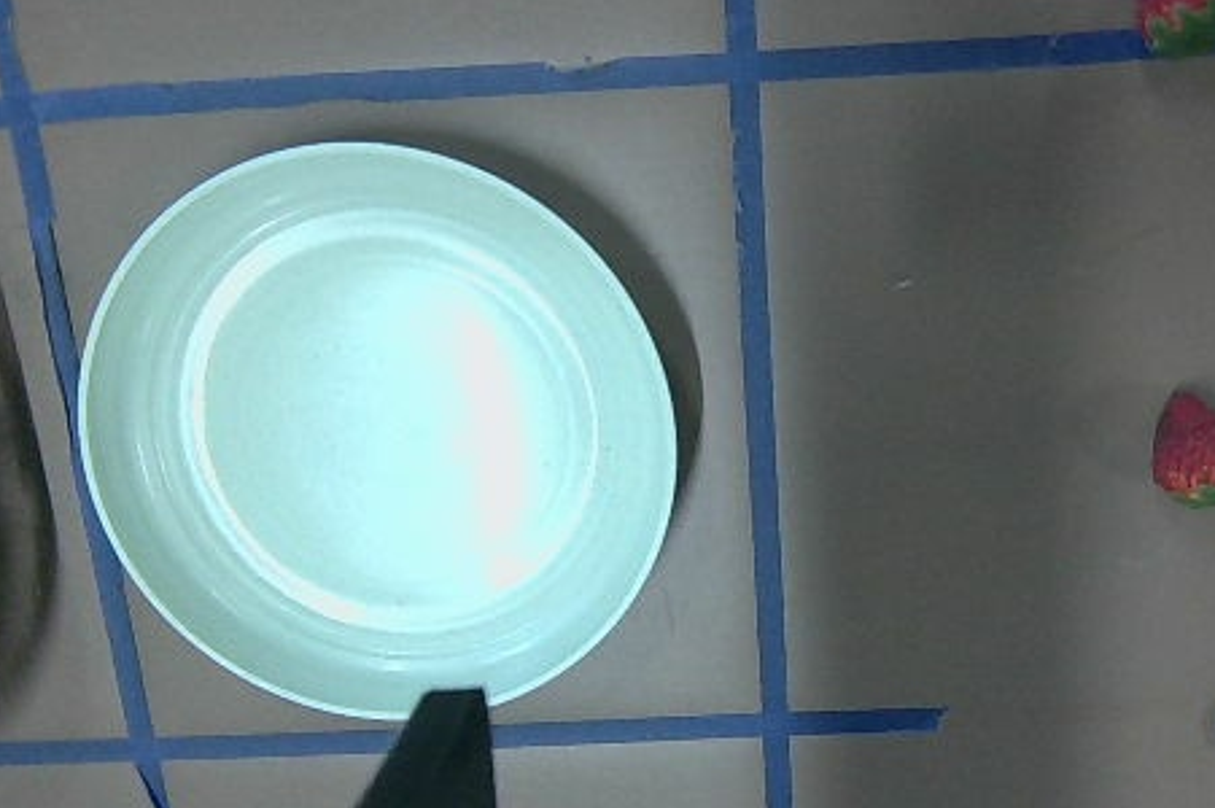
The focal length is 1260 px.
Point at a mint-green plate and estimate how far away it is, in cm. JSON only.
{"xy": [381, 424], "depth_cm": 43.5}
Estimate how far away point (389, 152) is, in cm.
39.2
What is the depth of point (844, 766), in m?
0.474
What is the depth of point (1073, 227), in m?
0.419
